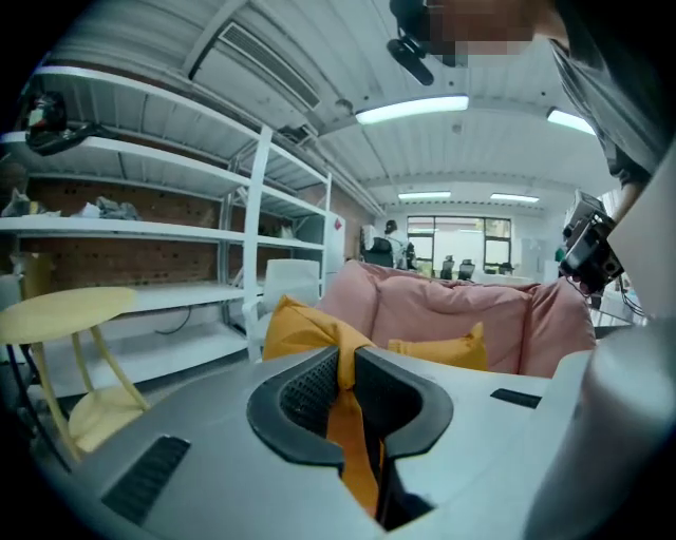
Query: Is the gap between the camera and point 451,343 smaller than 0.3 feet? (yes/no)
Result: no
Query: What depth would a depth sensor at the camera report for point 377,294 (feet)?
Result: 1.4 feet
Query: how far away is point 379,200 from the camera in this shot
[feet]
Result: 16.3 feet
